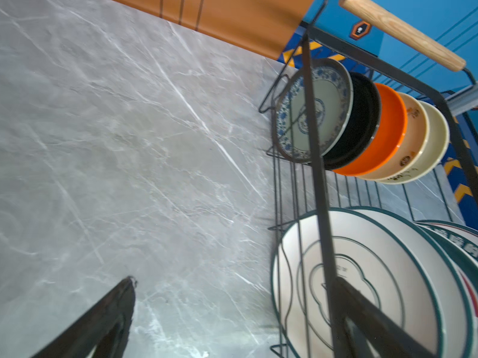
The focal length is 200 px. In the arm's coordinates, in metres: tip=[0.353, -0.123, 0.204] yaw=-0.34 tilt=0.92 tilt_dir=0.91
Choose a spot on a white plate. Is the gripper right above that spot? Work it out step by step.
White plate: at (377, 264)
Going straight down, the gripper lands at: (174, 274)
Error right in the image ≈ 0.188 m
Error up in the image ≈ 0.008 m
Image right, in the arm's axes = (cos(yaw), sin(yaw)) = (cos(-0.34), sin(-0.34)) = (0.943, -0.333)
Image up, in the arm's axes = (-sin(yaw), cos(yaw)) = (0.333, 0.943)
Move = error right × image right + error up × image up = 0.188 × (0.943, -0.333) + 0.008 × (0.333, 0.943) = (0.180, -0.055) m
Goal = tip + move = (0.353, -0.123) + (0.180, -0.055) = (0.533, -0.178) m
Distance to move = √(0.180² + (-0.055)²) = 0.188 m
Lined up (within 0.02 m)? 0.188 ≥ 0.02, so no
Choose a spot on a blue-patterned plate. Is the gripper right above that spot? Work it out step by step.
Blue-patterned plate: at (331, 77)
Going straight down, the gripper lands at: (174, 274)
Error right in the image ≈ 0.177 m
Error up in the image ≈ 0.242 m
Image right, in the arm's axes = (cos(yaw), sin(yaw)) = (cos(-0.34), sin(-0.34)) = (0.943, -0.333)
Image up, in the arm's axes = (-sin(yaw), cos(yaw)) = (0.333, 0.943)
Move = error right × image right + error up × image up = 0.177 × (0.943, -0.333) + 0.242 × (0.333, 0.943) = (0.247, 0.169) m
Goal = tip + move = (0.353, -0.123) + (0.247, 0.169) = (0.600, 0.046) m
Distance to move = √(0.247² + 0.169²) = 0.299 m
Lined up (within 0.02 m)? 0.299 ≥ 0.02, so no
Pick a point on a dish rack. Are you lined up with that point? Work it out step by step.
Dish rack: at (349, 307)
Going straight down, the gripper lands at: (174, 274)
Error right in the image ≈ 0.039 m
Error up in the image ≈ -0.005 m
Image right, in the arm's axes = (cos(yaw), sin(yaw)) = (cos(-0.34), sin(-0.34)) = (0.943, -0.333)
Image up, in the arm's axes = (-sin(yaw), cos(yaw)) = (0.333, 0.943)
Move = error right × image right + error up × image up = 0.039 × (0.943, -0.333) + (-0.005) × (0.333, 0.943) = (0.035, -0.018) m
Goal = tip + move = (0.353, -0.123) + (0.035, -0.018) = (0.388, -0.141) m
Distance to move = √(0.035² + (-0.018)²) = 0.039 m
Lined up (within 0.02 m)? 0.039 ≥ 0.02, so no
